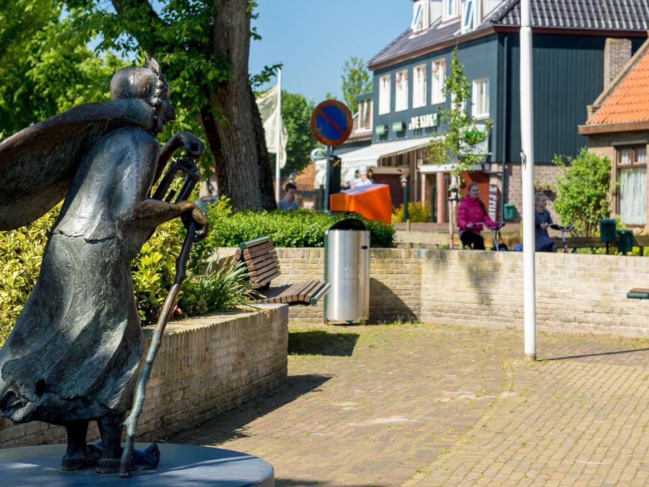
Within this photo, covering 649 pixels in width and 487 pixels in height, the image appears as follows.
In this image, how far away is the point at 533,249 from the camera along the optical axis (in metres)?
11.8

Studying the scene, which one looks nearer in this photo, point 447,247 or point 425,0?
point 447,247

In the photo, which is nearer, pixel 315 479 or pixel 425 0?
pixel 315 479

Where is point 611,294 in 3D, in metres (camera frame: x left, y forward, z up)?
(-3.85, 14.02, -0.68)

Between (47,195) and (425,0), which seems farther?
(425,0)

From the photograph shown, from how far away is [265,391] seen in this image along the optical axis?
385 inches

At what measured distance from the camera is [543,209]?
17.3 meters

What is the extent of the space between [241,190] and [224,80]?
1.90 metres

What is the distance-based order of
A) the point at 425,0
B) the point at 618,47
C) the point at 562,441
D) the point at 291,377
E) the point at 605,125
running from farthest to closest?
1. the point at 425,0
2. the point at 618,47
3. the point at 605,125
4. the point at 291,377
5. the point at 562,441

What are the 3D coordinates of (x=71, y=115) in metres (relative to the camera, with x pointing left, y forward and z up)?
(1.20, 4.96, 0.61)

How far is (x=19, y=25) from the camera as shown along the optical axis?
109 ft

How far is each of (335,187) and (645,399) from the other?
431 inches

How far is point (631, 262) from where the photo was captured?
13.9 m

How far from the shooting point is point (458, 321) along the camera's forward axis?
1545 centimetres

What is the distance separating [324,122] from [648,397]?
846cm

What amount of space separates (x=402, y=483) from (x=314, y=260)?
8.99m

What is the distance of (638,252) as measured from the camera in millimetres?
19723

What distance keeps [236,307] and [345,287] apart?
495cm

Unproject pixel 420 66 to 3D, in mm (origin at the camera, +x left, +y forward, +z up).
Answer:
(-4418, 48230, 8128)

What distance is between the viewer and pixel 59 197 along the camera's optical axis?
5.25 metres

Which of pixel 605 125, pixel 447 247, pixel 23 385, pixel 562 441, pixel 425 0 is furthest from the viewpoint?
pixel 425 0

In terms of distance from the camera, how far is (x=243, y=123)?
57.6 feet

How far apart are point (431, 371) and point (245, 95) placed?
803 cm
